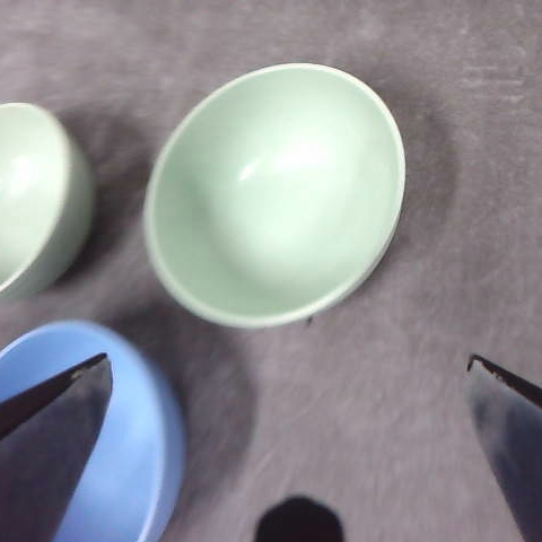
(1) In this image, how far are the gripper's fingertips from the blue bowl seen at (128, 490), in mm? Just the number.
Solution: 213
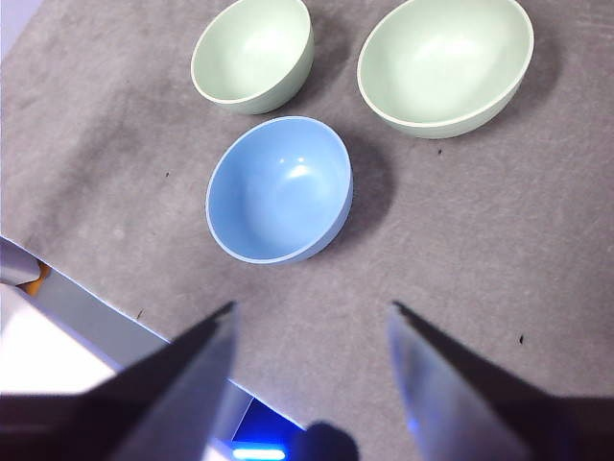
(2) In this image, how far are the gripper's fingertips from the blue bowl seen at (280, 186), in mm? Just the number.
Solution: 310
